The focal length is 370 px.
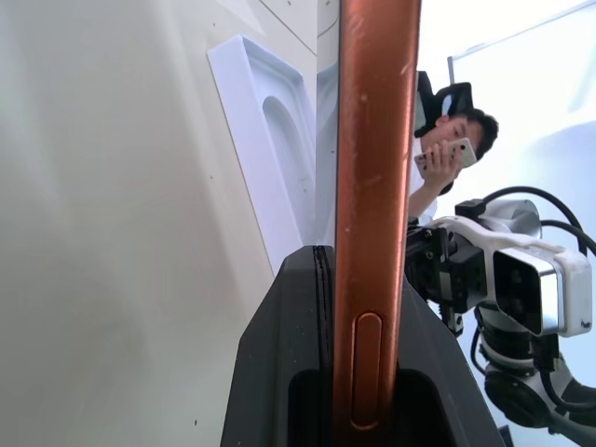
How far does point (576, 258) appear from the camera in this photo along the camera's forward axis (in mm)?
191

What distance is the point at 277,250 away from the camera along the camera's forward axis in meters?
0.20

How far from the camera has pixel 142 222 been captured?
13.1 cm

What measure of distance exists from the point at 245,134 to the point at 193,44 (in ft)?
0.18

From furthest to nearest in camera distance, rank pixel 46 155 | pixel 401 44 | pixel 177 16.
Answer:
pixel 177 16 > pixel 46 155 > pixel 401 44

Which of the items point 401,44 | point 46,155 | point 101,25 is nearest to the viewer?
point 401,44

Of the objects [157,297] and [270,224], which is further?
[270,224]

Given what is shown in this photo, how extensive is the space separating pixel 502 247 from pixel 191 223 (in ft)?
0.61

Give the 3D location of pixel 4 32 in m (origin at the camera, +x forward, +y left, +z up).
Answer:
(0.104, 0.084, 0.055)

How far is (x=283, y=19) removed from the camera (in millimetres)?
358

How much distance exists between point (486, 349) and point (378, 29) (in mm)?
338

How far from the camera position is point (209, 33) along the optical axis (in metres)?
0.21

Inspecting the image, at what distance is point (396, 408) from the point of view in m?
0.06

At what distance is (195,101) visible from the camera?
182mm

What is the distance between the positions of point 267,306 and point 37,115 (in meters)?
0.09

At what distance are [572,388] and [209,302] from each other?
1.234 ft

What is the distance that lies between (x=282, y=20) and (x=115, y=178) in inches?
11.68

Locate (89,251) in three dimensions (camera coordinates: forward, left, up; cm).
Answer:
(10.9, 6.2, -0.8)

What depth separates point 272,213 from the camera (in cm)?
20.4

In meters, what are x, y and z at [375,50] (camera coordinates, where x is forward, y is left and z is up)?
(0.052, -0.011, 0.025)

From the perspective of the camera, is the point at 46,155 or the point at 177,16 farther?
the point at 177,16

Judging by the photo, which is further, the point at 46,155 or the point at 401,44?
the point at 46,155

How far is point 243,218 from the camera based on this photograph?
19.2 cm
